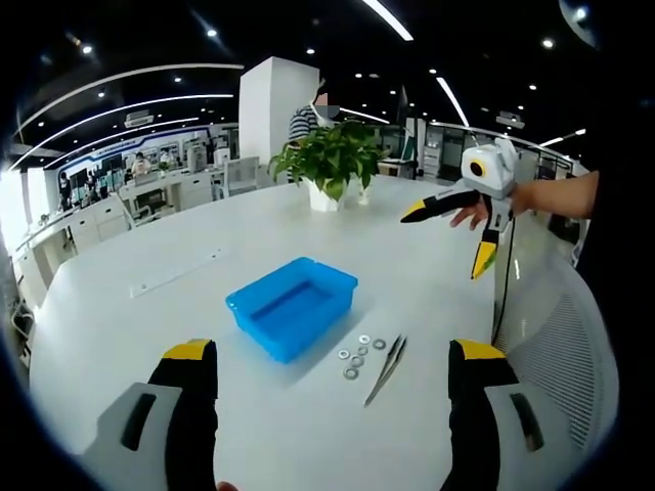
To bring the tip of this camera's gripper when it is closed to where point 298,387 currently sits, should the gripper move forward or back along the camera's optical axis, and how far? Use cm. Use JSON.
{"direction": "forward", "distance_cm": 9.7}

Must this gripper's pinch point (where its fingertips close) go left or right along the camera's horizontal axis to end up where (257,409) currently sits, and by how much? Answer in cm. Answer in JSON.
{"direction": "left", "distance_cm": 8.6}

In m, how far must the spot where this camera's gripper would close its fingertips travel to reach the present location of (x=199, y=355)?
0.076

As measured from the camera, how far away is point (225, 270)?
1.418ft

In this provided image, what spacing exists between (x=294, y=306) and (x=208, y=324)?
0.148 metres

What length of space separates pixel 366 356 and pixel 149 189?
3.095m

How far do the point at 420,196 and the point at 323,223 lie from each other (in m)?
0.709

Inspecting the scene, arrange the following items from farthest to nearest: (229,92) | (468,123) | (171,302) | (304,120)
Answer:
(468,123) > (229,92) > (304,120) > (171,302)

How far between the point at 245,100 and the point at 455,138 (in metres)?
5.249

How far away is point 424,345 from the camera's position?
0.265m

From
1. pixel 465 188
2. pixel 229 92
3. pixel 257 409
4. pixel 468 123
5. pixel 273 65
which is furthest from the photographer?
pixel 468 123

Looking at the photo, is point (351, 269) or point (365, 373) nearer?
point (365, 373)

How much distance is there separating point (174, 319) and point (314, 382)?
25.9cm

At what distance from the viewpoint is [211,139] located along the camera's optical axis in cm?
505.9

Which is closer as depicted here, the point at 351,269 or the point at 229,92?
the point at 351,269

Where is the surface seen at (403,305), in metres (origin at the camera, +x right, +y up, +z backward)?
(0.124, -0.101, -0.347)

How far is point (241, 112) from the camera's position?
3038mm

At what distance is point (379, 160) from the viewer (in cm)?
73.7

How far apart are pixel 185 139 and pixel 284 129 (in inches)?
154.55

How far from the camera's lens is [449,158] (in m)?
5.023

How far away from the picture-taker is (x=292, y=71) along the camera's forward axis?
260.0 cm

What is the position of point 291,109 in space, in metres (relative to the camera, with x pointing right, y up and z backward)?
(-0.642, 2.170, -2.908)

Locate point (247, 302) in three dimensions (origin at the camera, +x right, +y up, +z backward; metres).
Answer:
(-0.128, -0.085, -0.304)

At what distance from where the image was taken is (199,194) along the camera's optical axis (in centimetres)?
222.2

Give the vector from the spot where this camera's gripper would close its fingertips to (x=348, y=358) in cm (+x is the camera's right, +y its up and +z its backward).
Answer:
(1.8, -8.7, -13.8)

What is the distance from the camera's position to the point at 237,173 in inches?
91.66

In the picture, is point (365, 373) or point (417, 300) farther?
point (417, 300)
